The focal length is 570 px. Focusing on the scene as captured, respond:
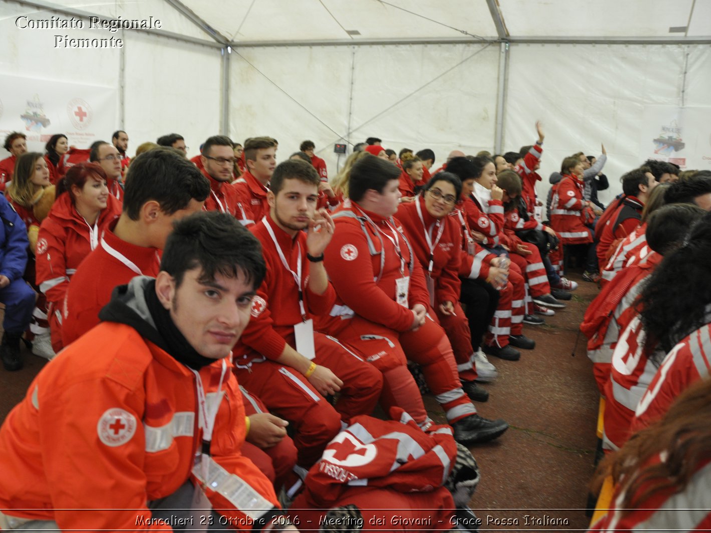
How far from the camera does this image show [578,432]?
11.2ft

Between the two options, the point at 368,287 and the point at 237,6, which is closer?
the point at 368,287

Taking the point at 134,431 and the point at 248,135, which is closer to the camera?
the point at 134,431

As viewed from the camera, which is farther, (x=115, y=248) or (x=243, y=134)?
(x=243, y=134)

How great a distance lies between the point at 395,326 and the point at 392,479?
1132 millimetres

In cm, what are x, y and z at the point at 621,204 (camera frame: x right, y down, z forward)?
(270, -63, 576)

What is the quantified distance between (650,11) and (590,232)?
3363 mm

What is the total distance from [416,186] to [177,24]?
594cm

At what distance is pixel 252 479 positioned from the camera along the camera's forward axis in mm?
1699

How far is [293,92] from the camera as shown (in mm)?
11791

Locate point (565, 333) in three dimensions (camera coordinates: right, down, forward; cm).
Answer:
(202, 65, 544)

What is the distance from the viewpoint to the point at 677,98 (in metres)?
9.51

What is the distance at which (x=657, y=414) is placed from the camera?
1.46 m

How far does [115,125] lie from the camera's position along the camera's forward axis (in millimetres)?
9691

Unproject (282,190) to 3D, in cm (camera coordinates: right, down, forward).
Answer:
(-35, -36, 270)

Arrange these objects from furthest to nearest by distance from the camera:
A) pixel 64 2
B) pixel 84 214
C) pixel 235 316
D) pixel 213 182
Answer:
pixel 64 2 > pixel 213 182 > pixel 84 214 > pixel 235 316

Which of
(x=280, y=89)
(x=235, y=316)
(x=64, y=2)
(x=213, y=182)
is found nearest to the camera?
(x=235, y=316)

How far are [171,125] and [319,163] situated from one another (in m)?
3.41

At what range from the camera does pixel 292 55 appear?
11658 mm

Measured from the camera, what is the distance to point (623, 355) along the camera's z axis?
224 cm

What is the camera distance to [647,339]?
2.08 metres

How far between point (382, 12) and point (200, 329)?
9.34 metres

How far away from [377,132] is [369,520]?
10104 mm
